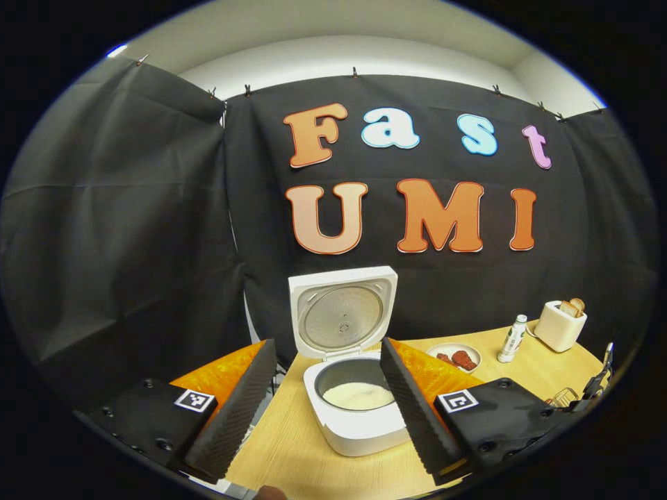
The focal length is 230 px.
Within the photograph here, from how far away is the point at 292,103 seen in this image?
32.16 inches

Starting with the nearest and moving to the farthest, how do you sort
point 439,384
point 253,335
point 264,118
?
1. point 439,384
2. point 264,118
3. point 253,335

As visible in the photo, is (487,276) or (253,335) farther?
(253,335)

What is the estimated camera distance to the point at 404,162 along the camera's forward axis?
0.768 meters

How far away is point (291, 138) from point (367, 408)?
3.624 ft

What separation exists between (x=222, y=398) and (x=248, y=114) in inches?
47.49

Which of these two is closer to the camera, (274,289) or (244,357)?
(244,357)

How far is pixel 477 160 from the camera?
69.6cm

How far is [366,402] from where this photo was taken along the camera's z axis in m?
0.411

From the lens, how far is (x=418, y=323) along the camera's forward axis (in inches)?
33.22

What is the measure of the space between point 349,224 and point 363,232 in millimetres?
63

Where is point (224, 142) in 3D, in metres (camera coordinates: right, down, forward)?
(-0.530, -0.605, 0.880)

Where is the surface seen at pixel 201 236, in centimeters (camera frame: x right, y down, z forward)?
(-51.5, -6.2, 75.6)

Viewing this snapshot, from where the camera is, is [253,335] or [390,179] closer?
[390,179]

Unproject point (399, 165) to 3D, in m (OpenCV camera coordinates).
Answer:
(0.257, -0.369, 0.774)

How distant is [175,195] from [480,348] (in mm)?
1273

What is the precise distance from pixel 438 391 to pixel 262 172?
40.43 inches

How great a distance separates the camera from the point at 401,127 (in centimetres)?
74.7

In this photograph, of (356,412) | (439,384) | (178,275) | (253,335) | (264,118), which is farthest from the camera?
(253,335)

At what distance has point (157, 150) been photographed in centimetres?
51.2

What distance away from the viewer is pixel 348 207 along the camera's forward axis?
836mm

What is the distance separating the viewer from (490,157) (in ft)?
2.225

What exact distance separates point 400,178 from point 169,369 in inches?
45.25
